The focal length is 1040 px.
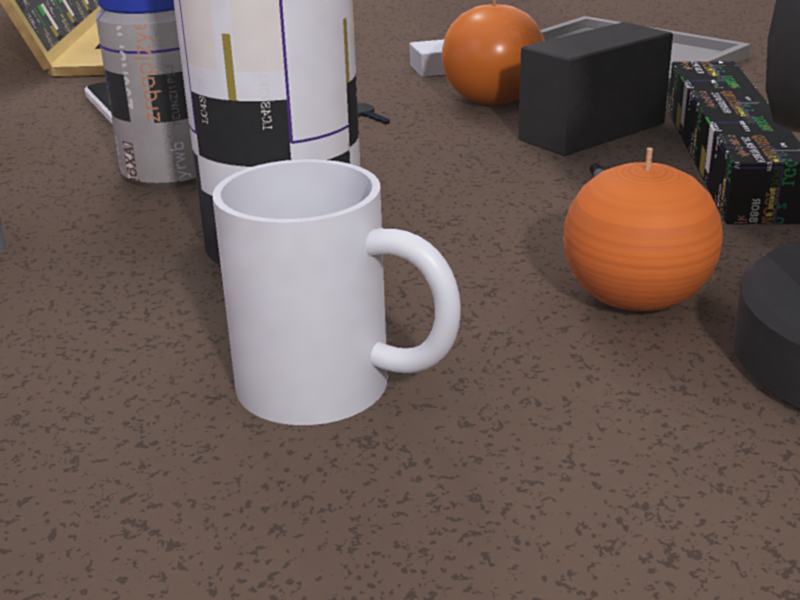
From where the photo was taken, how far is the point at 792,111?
0.397m

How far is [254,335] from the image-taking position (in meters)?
0.406

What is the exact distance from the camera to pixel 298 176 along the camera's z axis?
436mm

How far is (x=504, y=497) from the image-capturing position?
1.234 feet

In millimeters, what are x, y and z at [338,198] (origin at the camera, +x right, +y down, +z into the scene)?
(-26, -43, 437)

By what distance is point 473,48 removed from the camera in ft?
2.442

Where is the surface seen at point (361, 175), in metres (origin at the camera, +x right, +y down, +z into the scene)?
(-0.016, -0.051, 0.422)

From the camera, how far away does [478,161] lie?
2.234 ft

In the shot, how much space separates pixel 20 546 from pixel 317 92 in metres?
0.253

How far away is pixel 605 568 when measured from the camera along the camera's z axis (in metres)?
0.343

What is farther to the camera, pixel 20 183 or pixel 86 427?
pixel 20 183

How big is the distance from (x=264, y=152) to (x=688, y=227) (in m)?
0.204

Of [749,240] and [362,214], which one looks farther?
[749,240]

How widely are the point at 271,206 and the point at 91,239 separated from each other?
19.1 centimetres

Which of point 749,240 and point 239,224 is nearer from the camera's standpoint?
point 239,224

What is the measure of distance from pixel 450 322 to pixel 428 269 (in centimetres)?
2.3

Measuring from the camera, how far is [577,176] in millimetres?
653
